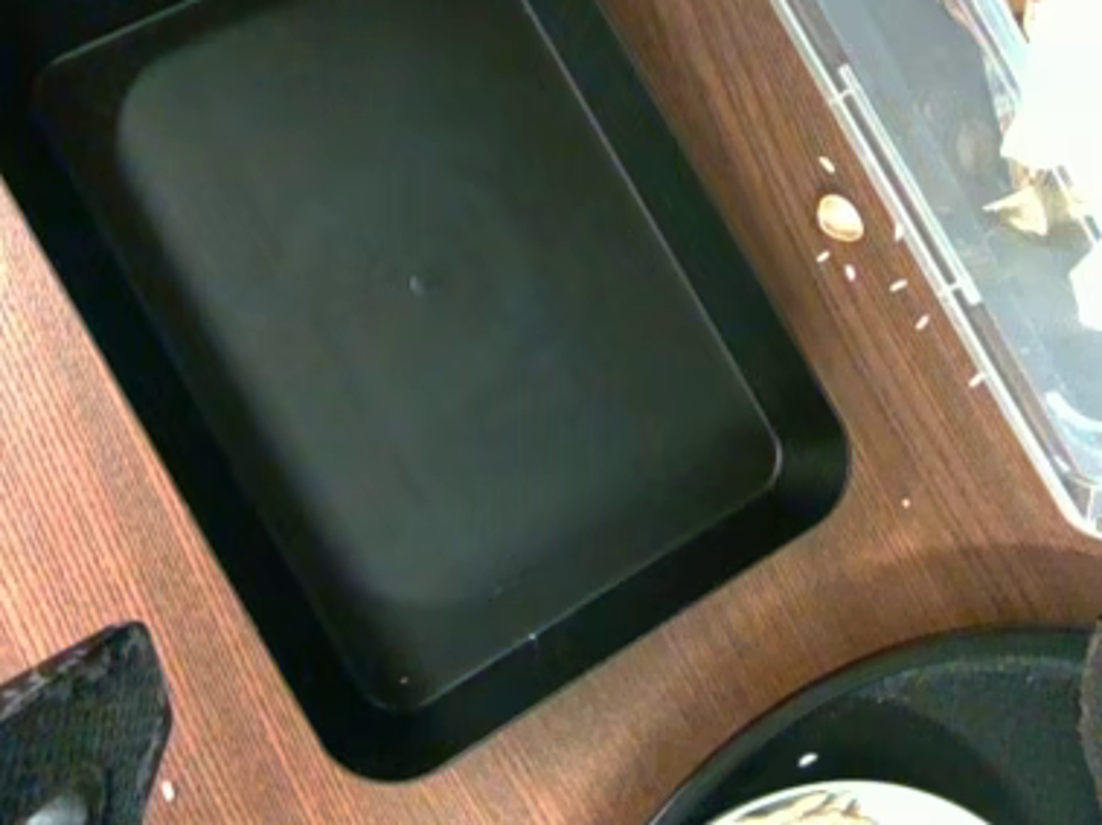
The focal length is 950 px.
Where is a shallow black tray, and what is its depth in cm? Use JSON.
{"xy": [443, 344], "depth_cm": 33.0}
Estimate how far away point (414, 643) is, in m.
0.316
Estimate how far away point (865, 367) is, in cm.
36.0
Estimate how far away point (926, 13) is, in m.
0.373
